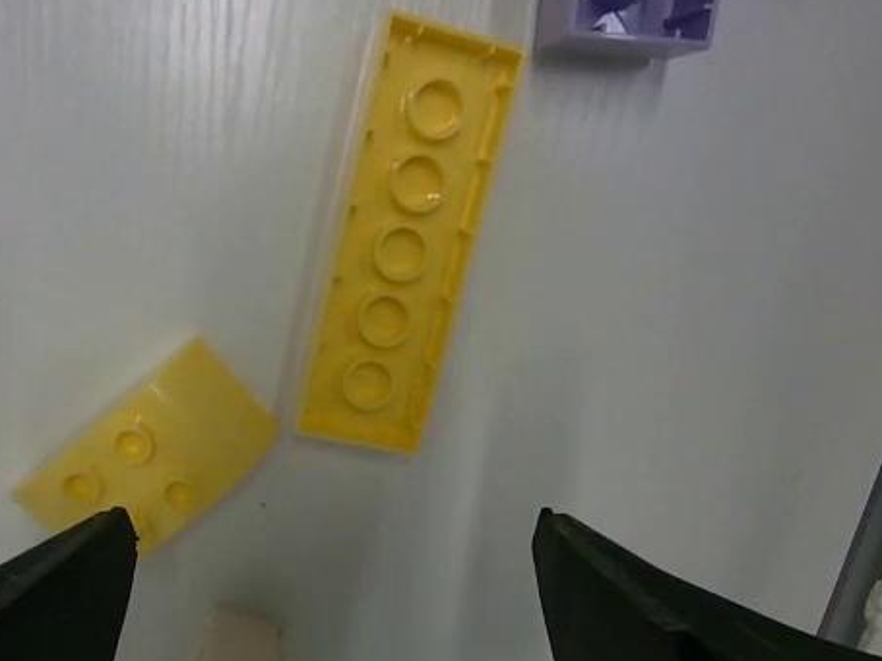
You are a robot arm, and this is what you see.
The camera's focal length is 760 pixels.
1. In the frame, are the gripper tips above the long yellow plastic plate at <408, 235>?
No
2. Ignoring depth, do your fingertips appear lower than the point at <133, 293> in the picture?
Yes
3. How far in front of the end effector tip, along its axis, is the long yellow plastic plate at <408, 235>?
66 mm
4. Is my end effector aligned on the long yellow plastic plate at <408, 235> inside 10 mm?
No
